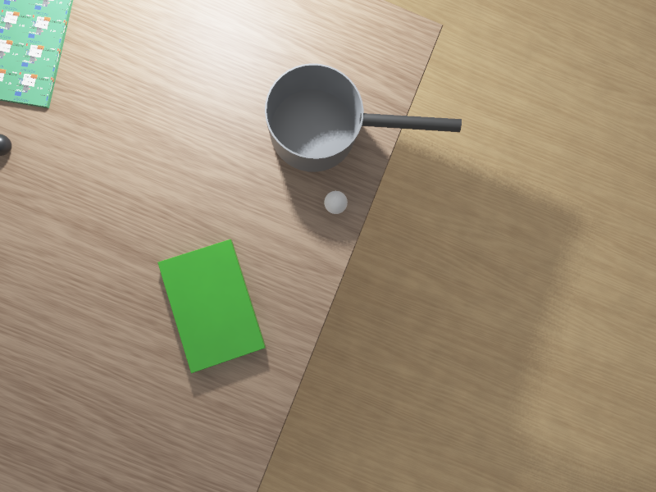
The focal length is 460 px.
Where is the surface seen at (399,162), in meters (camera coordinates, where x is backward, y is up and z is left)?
(-1.527, 0.274, -0.237)

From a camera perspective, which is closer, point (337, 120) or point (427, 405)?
point (337, 120)

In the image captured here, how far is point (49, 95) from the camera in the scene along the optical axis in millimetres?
857

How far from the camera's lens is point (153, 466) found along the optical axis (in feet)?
2.646

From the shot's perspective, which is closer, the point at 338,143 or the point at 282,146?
the point at 282,146

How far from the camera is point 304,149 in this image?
0.880 m

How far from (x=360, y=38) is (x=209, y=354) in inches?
26.32

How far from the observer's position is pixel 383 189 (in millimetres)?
1513

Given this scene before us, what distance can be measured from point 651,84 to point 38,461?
204.8 cm

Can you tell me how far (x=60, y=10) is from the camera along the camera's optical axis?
873 mm

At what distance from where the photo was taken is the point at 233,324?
82.0 centimetres

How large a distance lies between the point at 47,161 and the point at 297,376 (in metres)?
0.604

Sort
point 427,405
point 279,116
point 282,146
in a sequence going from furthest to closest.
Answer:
point 427,405 > point 279,116 > point 282,146

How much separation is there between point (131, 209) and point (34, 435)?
42.3 centimetres

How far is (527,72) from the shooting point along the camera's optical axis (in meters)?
1.591

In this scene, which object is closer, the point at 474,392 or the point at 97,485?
the point at 97,485

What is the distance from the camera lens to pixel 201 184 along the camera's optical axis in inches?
34.05

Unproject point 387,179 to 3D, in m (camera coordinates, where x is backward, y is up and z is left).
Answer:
(-1.518, 0.219, -0.195)

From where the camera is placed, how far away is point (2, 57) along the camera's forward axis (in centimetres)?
85.7

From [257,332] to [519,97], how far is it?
4.164 feet

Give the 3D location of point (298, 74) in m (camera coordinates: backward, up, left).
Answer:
(-0.825, 0.306, 0.053)

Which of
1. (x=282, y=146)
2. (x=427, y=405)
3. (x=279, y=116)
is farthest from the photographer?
(x=427, y=405)

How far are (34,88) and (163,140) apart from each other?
0.251 meters
